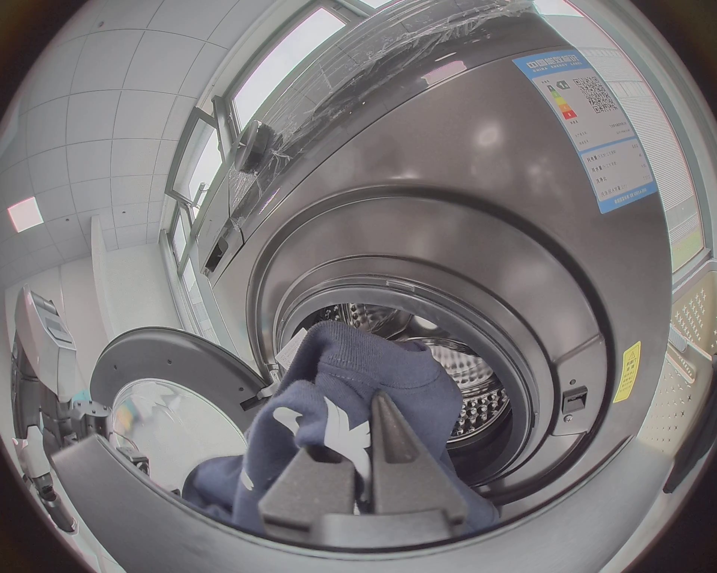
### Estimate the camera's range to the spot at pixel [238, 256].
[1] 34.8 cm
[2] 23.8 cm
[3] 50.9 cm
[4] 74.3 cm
[2] 23.8 cm

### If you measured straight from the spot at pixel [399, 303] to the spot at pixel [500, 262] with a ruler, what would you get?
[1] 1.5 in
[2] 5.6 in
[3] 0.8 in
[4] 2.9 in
[4] 2.9 in

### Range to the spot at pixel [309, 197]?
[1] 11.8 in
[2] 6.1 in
[2] 6.1 in

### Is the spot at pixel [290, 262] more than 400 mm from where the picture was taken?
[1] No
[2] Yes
[1] No

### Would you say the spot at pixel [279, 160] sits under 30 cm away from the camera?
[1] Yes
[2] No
[1] Yes

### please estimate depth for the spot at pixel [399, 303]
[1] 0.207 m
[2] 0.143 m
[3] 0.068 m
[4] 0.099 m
[2] 0.143 m

